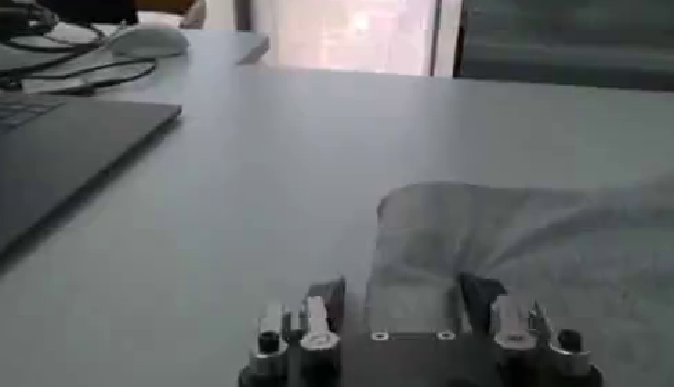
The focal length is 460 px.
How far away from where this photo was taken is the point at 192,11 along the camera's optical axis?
1.32 metres

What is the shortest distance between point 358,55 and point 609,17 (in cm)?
85.8

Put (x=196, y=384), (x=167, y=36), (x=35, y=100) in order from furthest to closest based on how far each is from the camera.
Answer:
(x=167, y=36) → (x=35, y=100) → (x=196, y=384)

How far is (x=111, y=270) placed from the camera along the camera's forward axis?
9.79 inches

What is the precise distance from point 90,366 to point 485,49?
3.497ft

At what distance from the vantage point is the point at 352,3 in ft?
5.32

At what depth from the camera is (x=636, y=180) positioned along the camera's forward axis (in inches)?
13.44

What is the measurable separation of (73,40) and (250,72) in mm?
303

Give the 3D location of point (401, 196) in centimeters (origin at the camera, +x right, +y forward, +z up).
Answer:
(4.3, 29.8, -0.2)

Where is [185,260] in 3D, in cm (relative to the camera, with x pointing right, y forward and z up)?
(-8.1, 25.7, -3.6)

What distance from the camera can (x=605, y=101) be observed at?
514 millimetres

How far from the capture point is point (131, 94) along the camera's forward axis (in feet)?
1.61

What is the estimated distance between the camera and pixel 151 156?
0.36m

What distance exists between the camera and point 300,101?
0.49 m

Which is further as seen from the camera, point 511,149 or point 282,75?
point 282,75

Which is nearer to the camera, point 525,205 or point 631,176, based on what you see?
point 525,205

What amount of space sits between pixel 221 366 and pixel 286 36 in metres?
1.68

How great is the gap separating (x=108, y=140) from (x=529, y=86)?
471 mm

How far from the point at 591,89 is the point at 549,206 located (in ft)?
1.16

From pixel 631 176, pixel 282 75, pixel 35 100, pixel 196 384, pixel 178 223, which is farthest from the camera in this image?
pixel 282 75

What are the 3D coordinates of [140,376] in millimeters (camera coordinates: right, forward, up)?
(-79, 192, -73)

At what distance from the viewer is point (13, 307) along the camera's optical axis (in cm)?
22.5

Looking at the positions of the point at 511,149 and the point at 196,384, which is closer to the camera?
the point at 196,384
